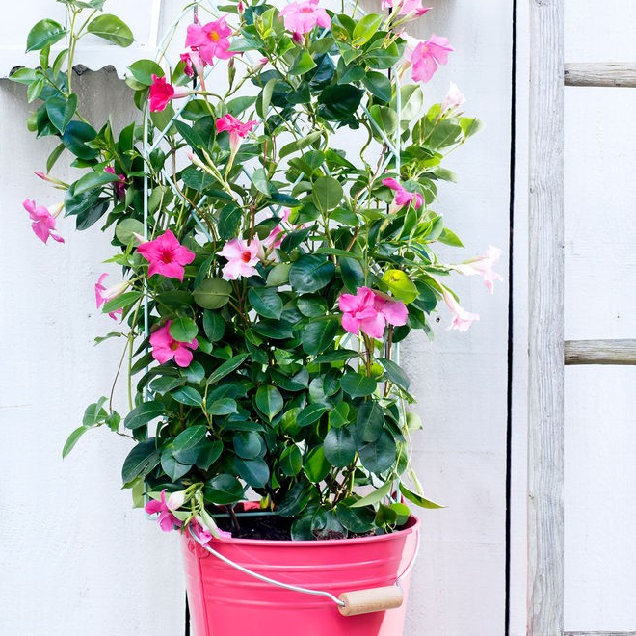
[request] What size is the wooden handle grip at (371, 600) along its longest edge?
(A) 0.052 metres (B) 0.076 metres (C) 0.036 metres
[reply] (A) 0.052 metres
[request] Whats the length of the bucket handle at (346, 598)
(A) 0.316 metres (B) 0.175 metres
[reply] (B) 0.175 metres
